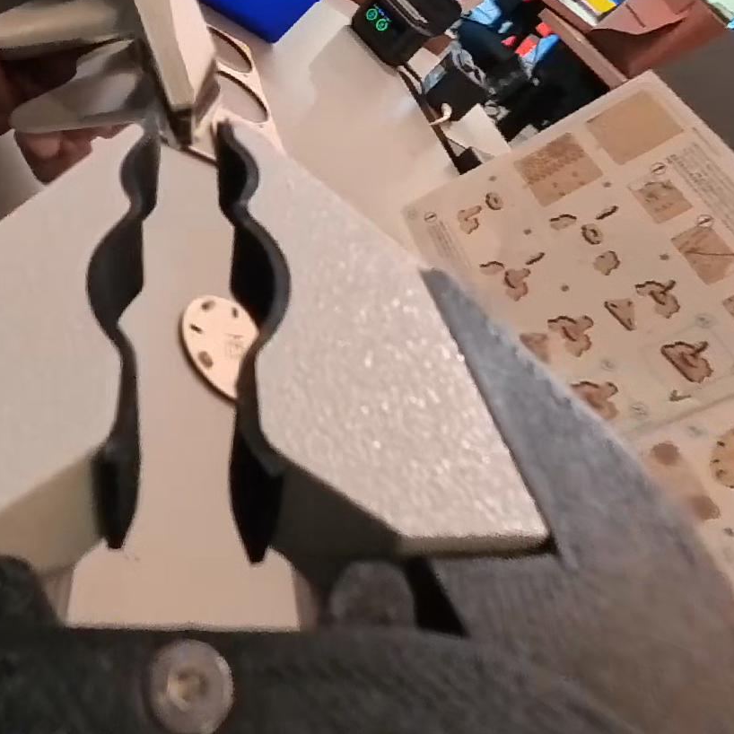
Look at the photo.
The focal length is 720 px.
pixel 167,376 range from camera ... 27 cm
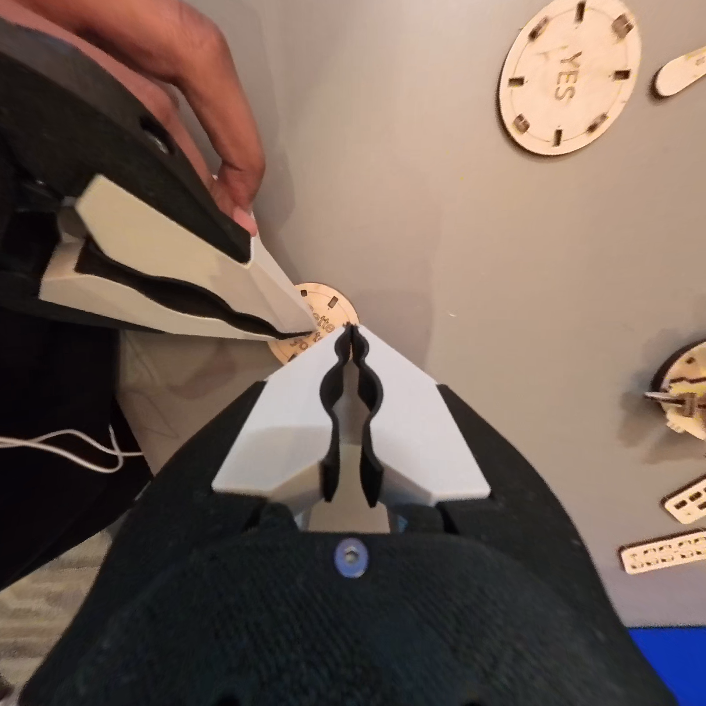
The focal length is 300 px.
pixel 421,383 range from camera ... 9 cm
